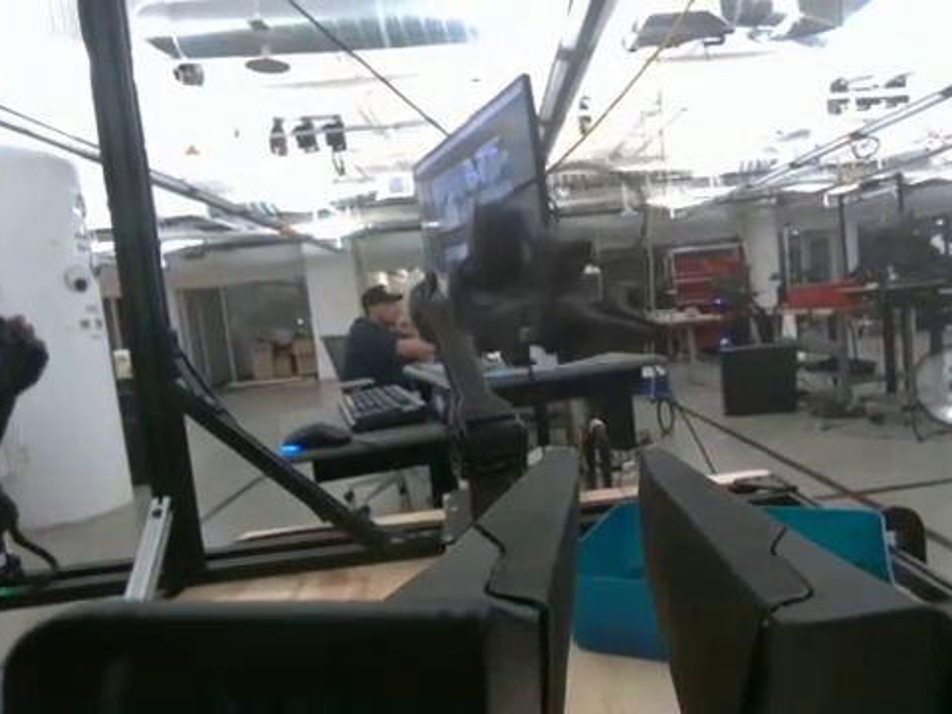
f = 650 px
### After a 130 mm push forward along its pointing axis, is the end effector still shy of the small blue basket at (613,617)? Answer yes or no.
yes

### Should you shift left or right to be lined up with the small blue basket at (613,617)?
right

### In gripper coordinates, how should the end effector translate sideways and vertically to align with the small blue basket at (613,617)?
right 40 mm and down 312 mm

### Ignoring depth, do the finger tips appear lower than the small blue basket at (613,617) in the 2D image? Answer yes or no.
no

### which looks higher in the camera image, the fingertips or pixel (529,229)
pixel (529,229)

